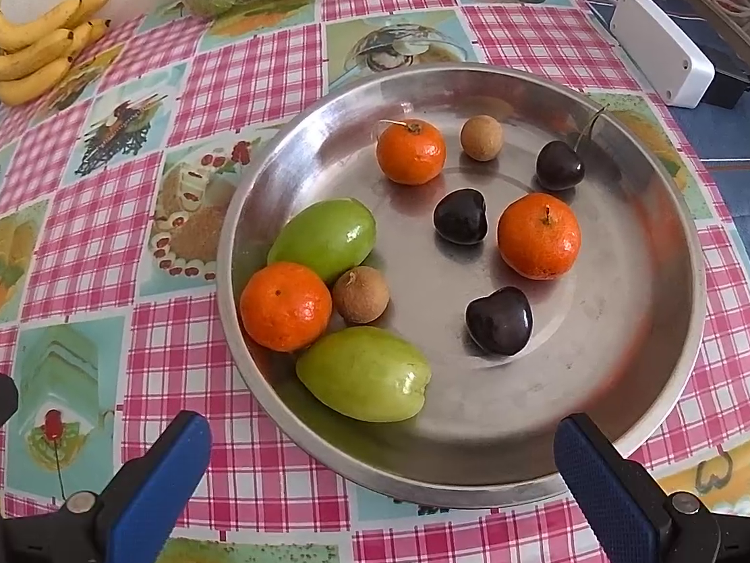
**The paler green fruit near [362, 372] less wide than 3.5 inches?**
Yes

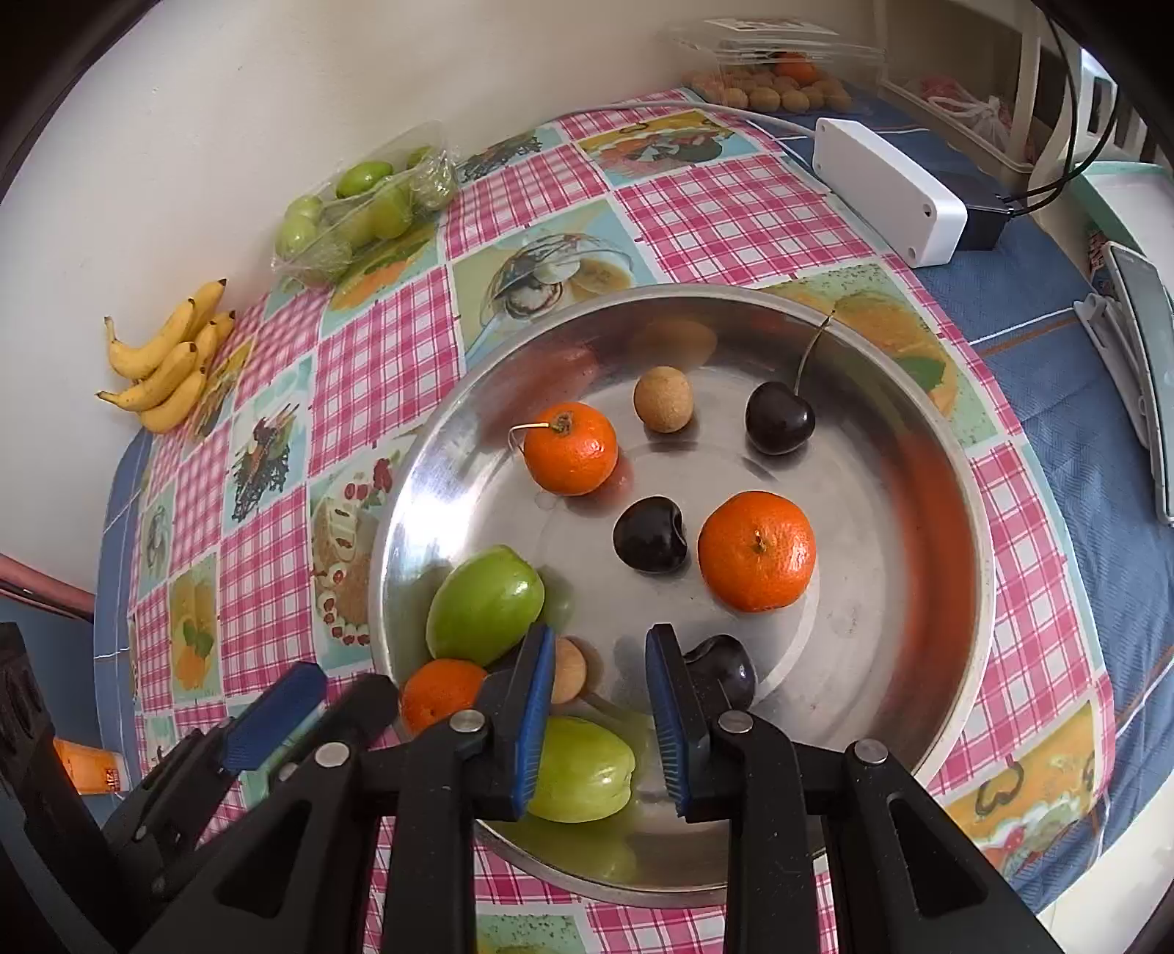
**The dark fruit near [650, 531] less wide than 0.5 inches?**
No

